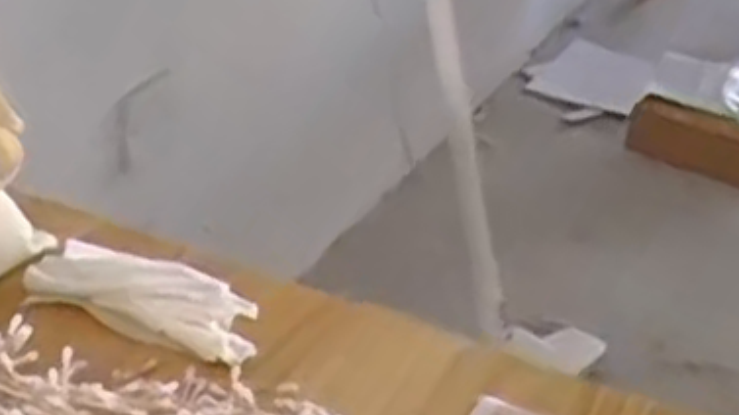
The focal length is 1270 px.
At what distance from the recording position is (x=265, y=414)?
2.493 feet

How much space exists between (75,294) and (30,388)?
0.146 metres

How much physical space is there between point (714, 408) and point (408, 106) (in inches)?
21.94

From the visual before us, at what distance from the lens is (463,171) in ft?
4.866

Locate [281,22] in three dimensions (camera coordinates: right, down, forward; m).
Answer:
(-0.110, -0.229, 1.591)

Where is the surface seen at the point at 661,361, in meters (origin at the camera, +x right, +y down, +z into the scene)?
(0.389, 0.205, 1.686)

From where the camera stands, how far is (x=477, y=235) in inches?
62.21

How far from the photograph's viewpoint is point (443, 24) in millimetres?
1407

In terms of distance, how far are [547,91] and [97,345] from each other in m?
1.377

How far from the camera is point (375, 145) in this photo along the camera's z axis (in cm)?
171.2

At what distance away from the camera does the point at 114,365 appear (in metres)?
0.843

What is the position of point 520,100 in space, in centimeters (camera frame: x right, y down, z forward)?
(24.7, -17.4, 209.9)

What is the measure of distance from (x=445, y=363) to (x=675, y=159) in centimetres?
123.5

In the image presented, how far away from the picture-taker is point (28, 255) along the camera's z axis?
889 mm

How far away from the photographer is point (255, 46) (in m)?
1.656

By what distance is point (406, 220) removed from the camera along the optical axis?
6.022 ft
